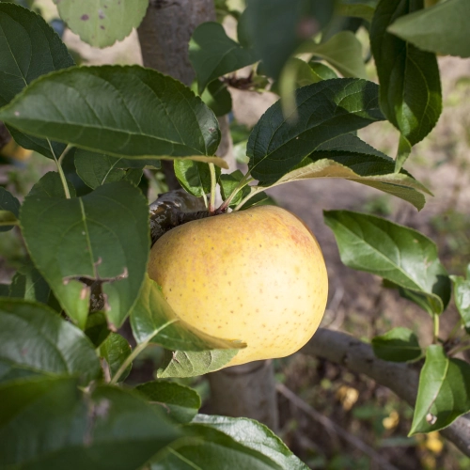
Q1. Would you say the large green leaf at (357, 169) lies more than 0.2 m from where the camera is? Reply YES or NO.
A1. YES

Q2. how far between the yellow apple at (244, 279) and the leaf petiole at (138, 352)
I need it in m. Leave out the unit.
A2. 0.05

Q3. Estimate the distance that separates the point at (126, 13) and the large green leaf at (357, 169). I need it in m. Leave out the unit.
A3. 0.16

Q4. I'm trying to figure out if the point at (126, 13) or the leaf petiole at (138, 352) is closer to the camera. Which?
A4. leaf petiole at (138, 352)

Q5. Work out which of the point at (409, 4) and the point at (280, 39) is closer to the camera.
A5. point at (280, 39)

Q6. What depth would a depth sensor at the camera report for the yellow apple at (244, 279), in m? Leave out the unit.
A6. 0.29

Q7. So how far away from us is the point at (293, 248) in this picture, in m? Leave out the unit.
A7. 0.31

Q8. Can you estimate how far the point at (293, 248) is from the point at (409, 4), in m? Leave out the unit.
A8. 0.11

